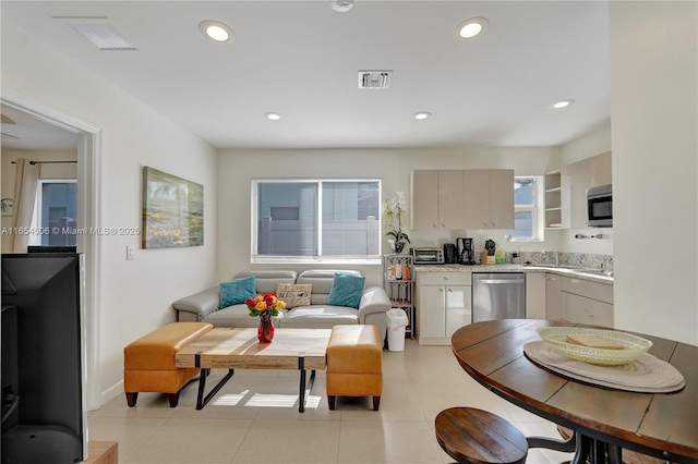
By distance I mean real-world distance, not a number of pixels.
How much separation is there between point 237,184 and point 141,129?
164 centimetres

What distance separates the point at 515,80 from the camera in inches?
96.2

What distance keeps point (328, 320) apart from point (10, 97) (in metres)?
2.86

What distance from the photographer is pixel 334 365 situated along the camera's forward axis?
2299 mm

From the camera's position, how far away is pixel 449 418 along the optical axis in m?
1.43

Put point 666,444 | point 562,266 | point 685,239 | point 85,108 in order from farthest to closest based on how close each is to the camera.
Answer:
point 562,266
point 85,108
point 685,239
point 666,444

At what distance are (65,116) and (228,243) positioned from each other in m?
2.54

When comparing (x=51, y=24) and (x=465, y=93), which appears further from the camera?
(x=465, y=93)

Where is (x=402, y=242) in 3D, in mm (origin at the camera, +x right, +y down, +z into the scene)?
(739, 142, 4172)

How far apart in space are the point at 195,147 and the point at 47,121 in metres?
1.81

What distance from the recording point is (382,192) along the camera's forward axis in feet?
14.4

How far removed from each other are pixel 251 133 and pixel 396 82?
6.57ft

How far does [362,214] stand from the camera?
4453mm

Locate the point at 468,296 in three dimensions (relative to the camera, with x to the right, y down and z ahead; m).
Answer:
(1.44, 0.79, 3.69)

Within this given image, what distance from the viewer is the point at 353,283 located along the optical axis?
12.5 ft

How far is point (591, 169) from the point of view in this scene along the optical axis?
3.31m

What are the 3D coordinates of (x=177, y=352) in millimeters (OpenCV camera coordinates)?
(-1314, 922, 2330)

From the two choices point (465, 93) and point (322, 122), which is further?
point (322, 122)

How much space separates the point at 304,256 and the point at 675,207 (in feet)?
12.4

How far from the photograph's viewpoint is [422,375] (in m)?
2.93

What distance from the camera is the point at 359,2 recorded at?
1.63 metres

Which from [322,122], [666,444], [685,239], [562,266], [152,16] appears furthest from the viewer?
[562,266]

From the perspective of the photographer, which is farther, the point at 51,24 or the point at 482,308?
the point at 482,308
